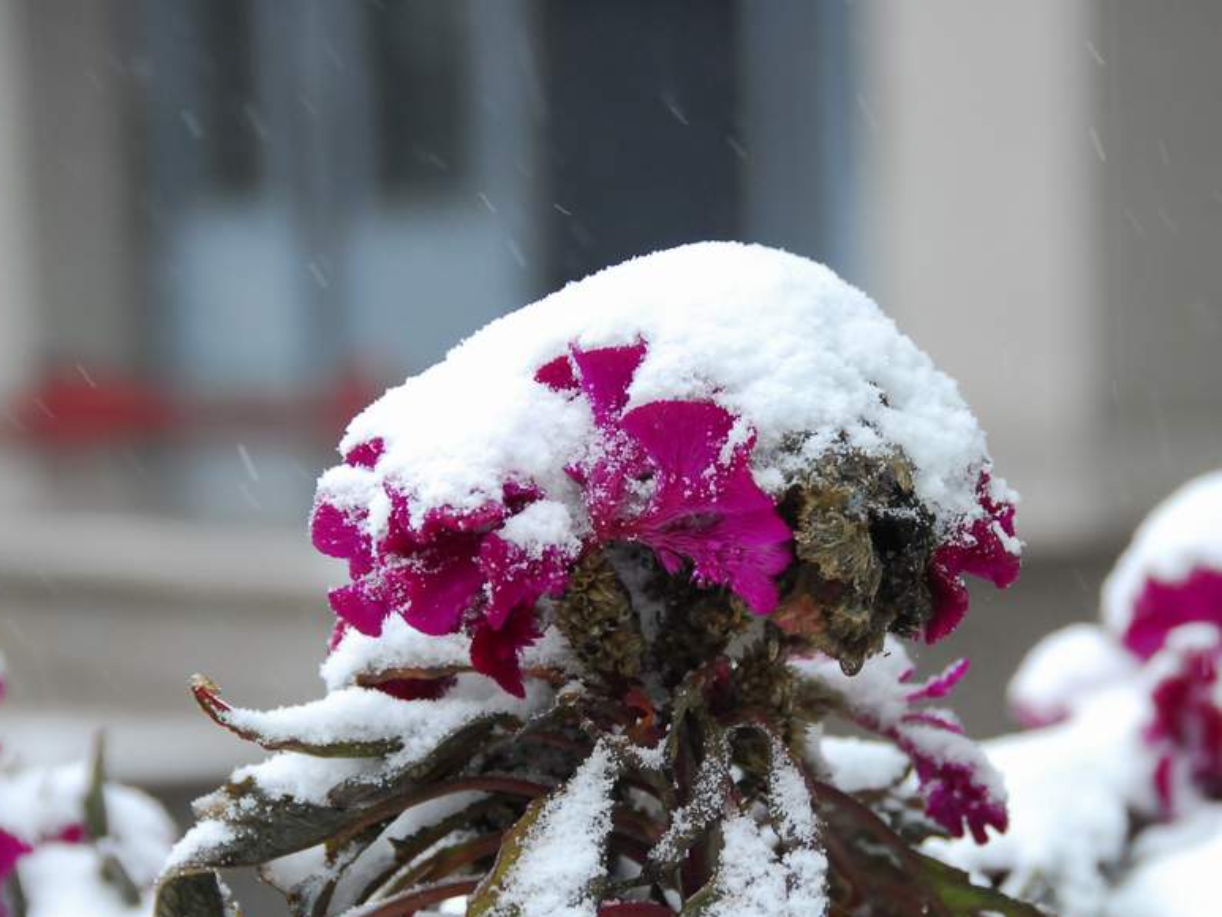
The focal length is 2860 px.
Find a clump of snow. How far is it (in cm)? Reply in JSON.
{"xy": [694, 350], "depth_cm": 40.7}
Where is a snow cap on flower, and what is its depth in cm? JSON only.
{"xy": [647, 448], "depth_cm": 39.6}
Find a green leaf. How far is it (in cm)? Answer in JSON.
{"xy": [310, 819], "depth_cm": 42.5}
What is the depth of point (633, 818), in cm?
42.7
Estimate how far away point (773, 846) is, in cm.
40.5
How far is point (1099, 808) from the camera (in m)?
0.57
